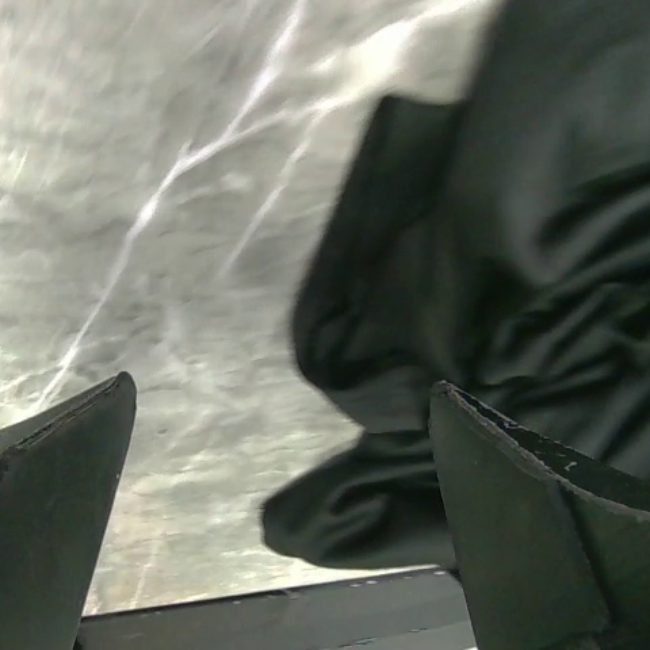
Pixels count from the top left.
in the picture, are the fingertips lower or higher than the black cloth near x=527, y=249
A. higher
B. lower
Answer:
B.
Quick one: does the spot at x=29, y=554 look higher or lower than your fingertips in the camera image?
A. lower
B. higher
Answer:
A.
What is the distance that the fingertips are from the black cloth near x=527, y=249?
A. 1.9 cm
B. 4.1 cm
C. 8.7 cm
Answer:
C.
